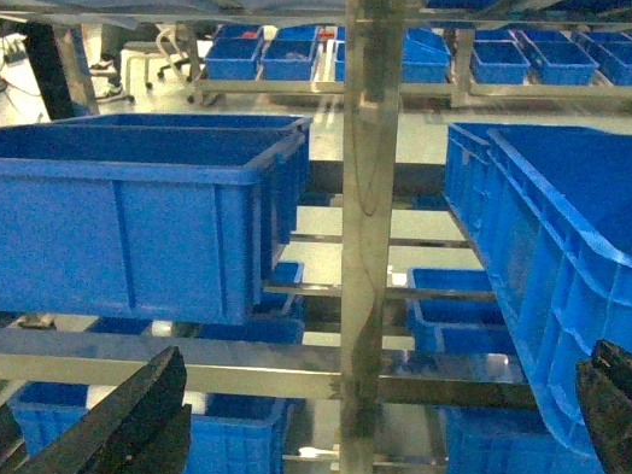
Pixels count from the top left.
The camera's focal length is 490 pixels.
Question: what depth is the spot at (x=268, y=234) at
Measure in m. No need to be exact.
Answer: 0.57m.

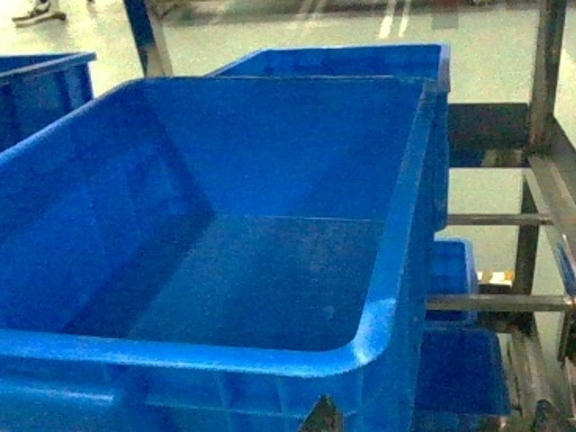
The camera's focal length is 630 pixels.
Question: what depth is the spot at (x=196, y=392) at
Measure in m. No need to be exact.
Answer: 0.27m.

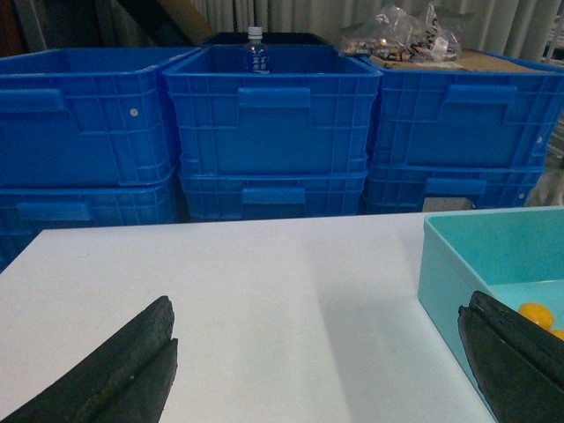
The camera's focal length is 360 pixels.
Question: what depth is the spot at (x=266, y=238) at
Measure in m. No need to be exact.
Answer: 0.51m.

